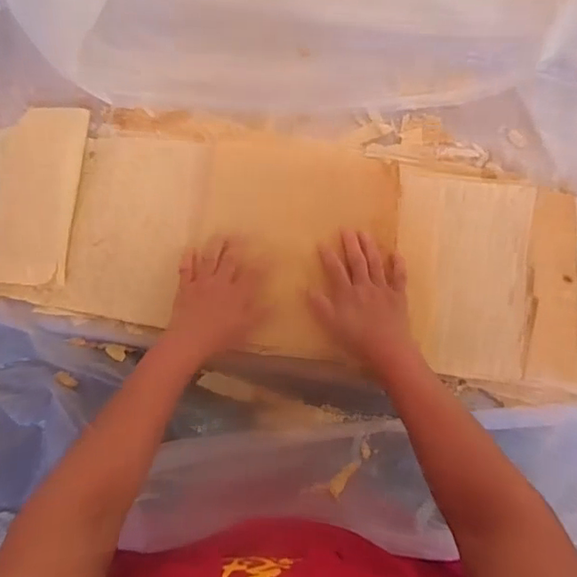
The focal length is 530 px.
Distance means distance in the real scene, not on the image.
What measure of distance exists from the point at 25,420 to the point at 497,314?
61.3cm

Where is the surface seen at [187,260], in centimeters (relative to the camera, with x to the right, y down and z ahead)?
(-12.8, -3.5, 66.0)

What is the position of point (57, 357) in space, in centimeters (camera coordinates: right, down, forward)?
(-29.6, 8.9, 66.1)

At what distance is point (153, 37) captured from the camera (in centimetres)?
76.9

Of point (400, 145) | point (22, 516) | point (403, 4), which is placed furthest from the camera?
point (403, 4)

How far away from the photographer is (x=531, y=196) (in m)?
0.71

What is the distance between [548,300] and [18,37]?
0.84 metres

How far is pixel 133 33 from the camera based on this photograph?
754mm

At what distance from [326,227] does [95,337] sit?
33.6cm

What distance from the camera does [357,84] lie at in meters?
0.82

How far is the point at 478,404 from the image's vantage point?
667mm

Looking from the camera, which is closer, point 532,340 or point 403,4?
point 532,340

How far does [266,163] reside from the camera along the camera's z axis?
71.7 centimetres

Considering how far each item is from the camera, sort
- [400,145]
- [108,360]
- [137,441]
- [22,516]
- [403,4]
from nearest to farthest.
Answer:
[22,516]
[137,441]
[108,360]
[400,145]
[403,4]

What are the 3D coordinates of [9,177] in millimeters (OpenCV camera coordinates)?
(-386, -154, 714)

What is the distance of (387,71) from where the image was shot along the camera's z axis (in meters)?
0.82

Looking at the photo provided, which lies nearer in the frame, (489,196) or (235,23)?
(489,196)

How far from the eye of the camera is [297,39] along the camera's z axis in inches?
32.68

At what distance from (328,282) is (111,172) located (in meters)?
0.34

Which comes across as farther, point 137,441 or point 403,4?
point 403,4

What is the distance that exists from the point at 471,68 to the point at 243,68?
33.7 centimetres

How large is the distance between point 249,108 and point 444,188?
12.01 inches

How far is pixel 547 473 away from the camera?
0.65 meters
